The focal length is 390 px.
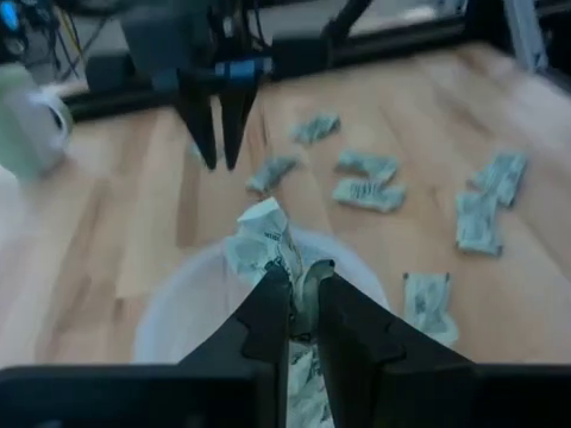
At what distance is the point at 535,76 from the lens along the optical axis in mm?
445

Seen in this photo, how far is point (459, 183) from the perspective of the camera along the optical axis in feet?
1.087

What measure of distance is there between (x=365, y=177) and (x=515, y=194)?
11.8 centimetres

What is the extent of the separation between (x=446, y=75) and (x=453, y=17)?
137 mm

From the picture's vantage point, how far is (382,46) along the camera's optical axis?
0.528m

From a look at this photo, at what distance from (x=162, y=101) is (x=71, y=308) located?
0.329 metres

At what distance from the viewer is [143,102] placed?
0.522 m

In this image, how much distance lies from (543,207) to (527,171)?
0.045 meters

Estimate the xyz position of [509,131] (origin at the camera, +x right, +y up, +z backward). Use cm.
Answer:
(21.3, 7.9, -37.6)

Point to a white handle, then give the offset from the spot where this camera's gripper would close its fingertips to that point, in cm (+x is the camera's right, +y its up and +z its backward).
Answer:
[64,115], offset (-24.8, 12.9, -30.3)

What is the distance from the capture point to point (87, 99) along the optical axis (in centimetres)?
53.5

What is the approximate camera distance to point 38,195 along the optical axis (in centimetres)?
40.5

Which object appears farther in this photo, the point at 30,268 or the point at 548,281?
the point at 30,268

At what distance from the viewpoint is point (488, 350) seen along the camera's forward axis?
224 millimetres

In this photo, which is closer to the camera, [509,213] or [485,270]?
[485,270]

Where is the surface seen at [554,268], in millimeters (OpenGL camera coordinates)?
(176, -35, -259)

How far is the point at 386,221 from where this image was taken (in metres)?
0.310

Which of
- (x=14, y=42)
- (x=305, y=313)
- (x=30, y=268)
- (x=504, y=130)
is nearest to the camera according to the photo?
(x=305, y=313)
